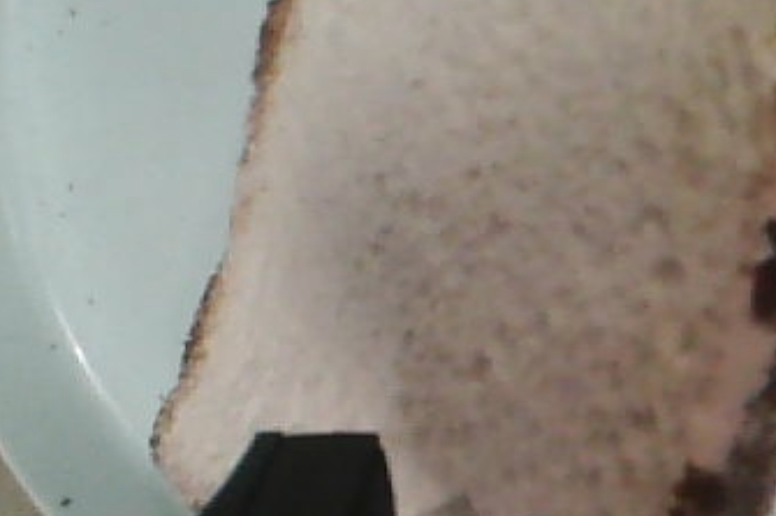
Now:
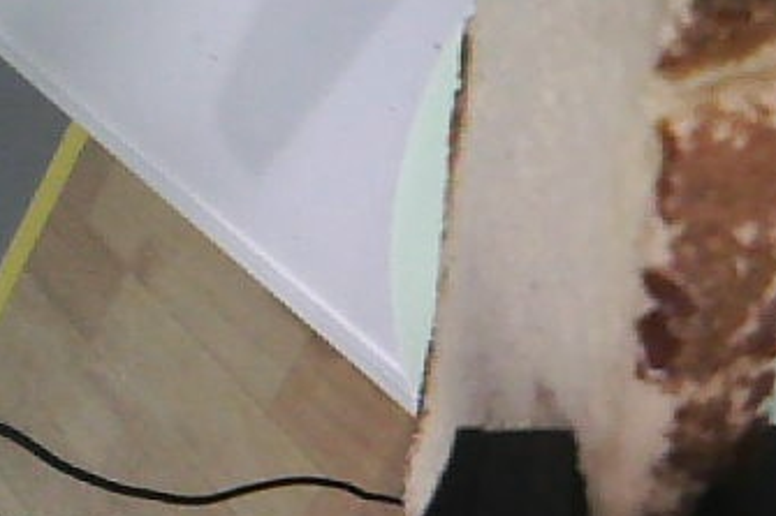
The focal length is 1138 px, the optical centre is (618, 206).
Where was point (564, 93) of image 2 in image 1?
moved
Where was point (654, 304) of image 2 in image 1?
moved
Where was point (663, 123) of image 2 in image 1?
moved
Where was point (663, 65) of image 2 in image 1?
moved
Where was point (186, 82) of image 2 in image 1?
out of view
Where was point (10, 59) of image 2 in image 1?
out of view
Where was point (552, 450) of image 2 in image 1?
on the gripper
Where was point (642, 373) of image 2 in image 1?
moved
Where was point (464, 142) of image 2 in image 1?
moved
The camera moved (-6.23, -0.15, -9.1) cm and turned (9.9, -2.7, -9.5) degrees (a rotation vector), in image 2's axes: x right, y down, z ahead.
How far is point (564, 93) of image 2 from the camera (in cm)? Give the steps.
Same point in image 1: it moved, so can't triangulate
Estimated depth ≈ 10.8 cm
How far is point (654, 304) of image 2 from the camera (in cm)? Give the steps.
Same point in image 1: it moved, so can't triangulate
Estimated depth ≈ 8.9 cm
